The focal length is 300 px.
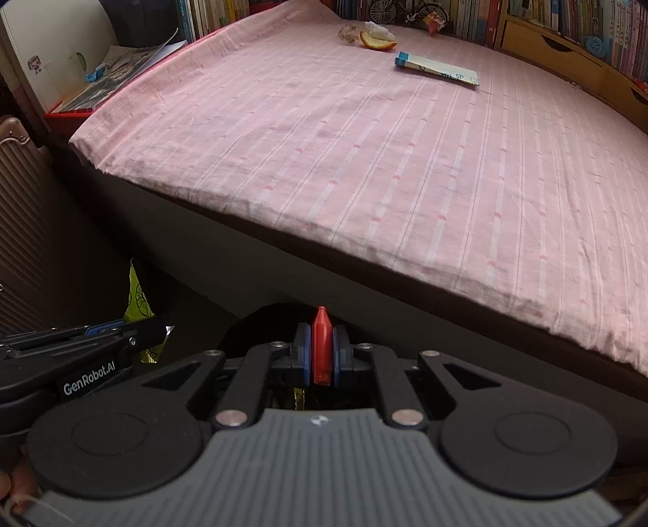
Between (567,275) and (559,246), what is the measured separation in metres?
0.027

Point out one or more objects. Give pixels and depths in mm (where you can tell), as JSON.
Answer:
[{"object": "red tray", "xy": [66, 123]}, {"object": "ribbed rose-gold hard-shell suitcase", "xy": [20, 227]}, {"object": "pink striped cotton sheet", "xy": [364, 161], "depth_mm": 242}]

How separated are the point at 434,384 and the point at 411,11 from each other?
716 millimetres

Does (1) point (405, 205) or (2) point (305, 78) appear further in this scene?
(2) point (305, 78)

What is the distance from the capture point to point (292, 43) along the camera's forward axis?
42.1cm

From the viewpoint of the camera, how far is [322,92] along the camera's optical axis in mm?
311

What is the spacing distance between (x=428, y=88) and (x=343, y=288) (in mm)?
265

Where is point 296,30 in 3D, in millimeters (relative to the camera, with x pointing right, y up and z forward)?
(-48, 450, 472)

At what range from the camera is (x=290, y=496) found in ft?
0.118

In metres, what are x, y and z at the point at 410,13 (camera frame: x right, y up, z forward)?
(0.195, 0.534, 0.475)

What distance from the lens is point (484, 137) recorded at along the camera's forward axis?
25.9cm

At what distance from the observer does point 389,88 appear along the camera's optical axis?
12.12 inches

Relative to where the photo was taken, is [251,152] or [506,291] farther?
[251,152]

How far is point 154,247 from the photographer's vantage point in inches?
27.53

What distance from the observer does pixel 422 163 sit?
0.238m

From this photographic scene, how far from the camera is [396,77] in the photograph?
32.6 centimetres

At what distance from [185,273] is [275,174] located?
0.608 metres
